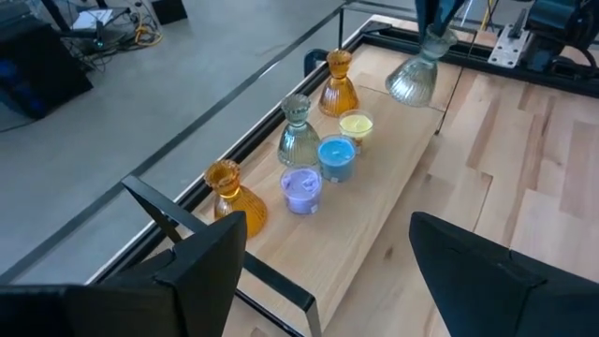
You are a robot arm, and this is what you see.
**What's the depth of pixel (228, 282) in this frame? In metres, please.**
About 0.09 metres

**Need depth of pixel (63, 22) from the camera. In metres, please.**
About 2.56 metres

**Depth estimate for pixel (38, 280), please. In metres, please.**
About 1.31 metres

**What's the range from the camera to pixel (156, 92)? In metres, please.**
About 2.19 metres

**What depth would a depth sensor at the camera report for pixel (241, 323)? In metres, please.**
About 0.35 metres

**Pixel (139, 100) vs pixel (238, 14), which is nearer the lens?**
Pixel (139, 100)

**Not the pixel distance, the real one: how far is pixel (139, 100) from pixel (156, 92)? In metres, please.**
About 0.13 metres

